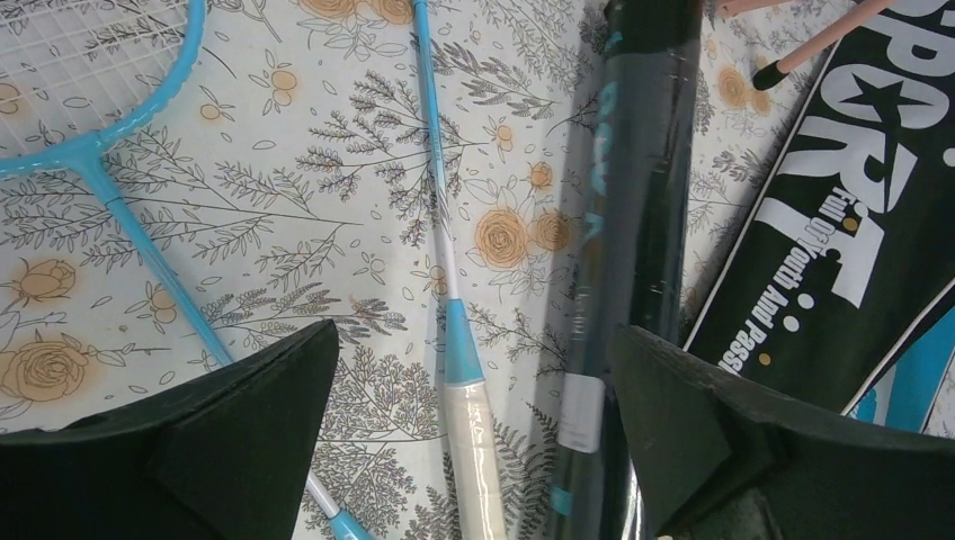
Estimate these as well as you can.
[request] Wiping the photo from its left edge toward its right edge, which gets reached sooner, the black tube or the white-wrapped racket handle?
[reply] the white-wrapped racket handle
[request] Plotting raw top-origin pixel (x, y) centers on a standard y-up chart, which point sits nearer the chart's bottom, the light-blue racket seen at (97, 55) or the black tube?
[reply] the light-blue racket
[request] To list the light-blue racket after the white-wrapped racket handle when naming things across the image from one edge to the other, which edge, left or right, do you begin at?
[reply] right
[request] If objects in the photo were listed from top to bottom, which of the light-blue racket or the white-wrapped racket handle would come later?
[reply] the white-wrapped racket handle
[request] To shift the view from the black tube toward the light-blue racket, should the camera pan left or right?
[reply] left
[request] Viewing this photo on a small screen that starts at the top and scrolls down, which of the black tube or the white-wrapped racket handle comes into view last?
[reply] the white-wrapped racket handle
